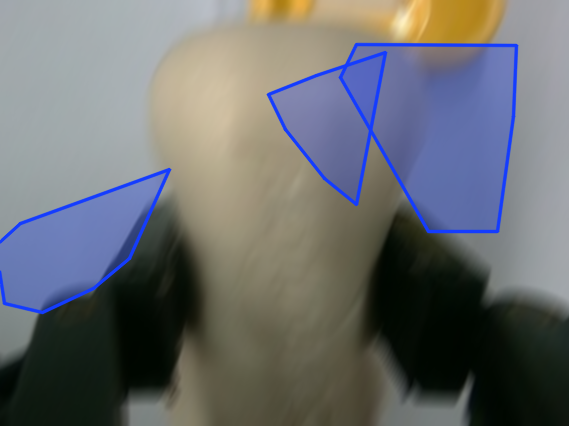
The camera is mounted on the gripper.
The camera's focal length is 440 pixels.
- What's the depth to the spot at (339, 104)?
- ~62mm.
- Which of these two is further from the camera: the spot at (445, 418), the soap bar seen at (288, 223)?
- The spot at (445, 418).
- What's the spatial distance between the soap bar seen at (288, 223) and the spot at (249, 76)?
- ~21mm.
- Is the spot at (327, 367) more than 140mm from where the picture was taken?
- No.
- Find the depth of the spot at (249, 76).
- ~61mm.
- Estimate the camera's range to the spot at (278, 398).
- ~74mm.
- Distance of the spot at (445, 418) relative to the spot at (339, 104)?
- ~222mm.
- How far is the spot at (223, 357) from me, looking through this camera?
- ~74mm.
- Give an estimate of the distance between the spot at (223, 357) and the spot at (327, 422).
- ~22mm.
